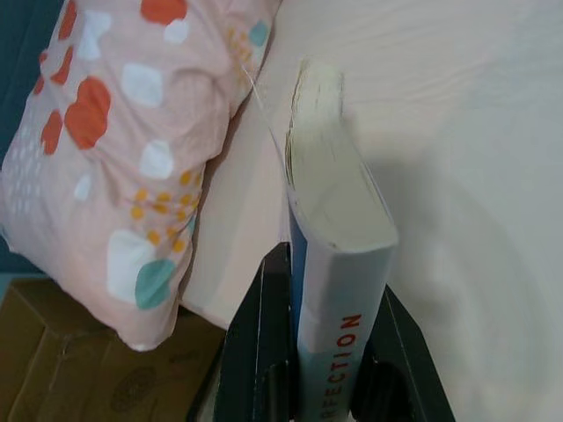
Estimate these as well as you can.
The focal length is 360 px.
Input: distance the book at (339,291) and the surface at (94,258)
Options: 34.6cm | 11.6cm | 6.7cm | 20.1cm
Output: 34.6cm
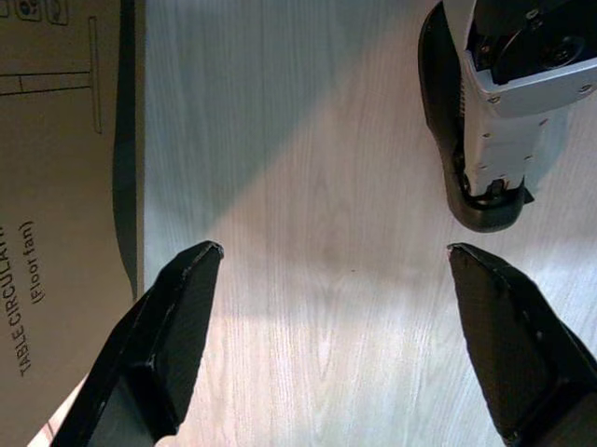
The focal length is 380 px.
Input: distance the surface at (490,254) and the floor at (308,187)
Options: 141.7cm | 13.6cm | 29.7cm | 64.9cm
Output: 29.7cm
